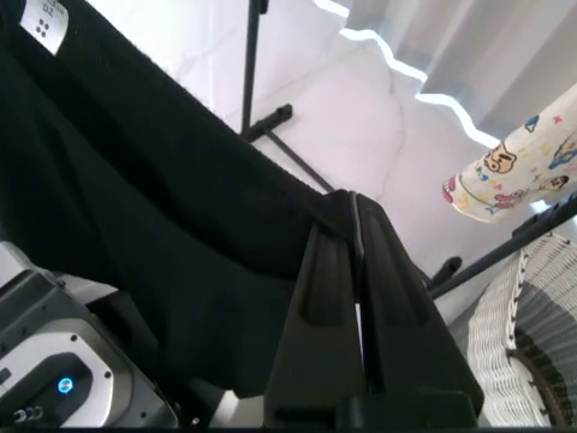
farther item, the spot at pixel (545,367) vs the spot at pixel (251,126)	the spot at pixel (251,126)
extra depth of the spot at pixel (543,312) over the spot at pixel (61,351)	36.8 centimeters
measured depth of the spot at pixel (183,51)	134.3 centimeters
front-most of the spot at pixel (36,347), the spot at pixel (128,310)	the spot at pixel (36,347)
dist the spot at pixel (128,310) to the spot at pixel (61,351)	25.6 centimeters
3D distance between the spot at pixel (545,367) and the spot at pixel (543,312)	16.3 centimeters
